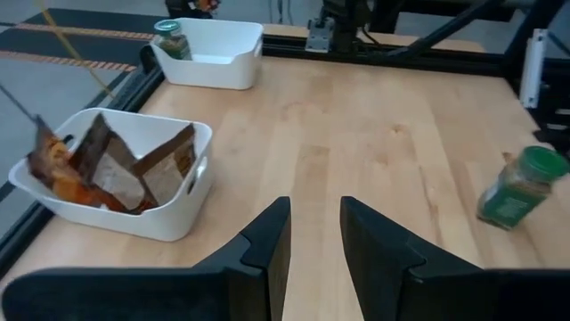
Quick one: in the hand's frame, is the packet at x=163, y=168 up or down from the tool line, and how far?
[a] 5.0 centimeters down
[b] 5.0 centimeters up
[a] 5.0 centimeters down

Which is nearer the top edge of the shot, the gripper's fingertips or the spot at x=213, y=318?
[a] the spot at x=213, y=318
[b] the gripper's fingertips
[b] the gripper's fingertips

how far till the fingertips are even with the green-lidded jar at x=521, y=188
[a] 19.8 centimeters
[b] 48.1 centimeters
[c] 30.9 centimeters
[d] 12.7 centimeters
[a] 19.8 centimeters

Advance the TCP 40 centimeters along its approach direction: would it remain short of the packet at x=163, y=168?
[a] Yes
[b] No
[b] No

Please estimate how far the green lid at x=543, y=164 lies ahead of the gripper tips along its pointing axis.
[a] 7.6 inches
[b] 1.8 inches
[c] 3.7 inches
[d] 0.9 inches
[a] 7.6 inches

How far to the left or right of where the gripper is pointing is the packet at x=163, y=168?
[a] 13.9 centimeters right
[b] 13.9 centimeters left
[b] 13.9 centimeters left

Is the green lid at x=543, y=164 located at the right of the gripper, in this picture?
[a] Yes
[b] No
[a] Yes

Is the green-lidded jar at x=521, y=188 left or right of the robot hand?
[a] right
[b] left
[a] right

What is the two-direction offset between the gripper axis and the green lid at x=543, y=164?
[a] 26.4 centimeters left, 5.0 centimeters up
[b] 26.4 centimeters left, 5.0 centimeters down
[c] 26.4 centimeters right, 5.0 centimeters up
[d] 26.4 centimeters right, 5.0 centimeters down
[d] 26.4 centimeters right, 5.0 centimeters down

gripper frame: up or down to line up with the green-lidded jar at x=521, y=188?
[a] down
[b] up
[a] down

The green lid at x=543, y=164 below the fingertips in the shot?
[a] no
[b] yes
[a] no

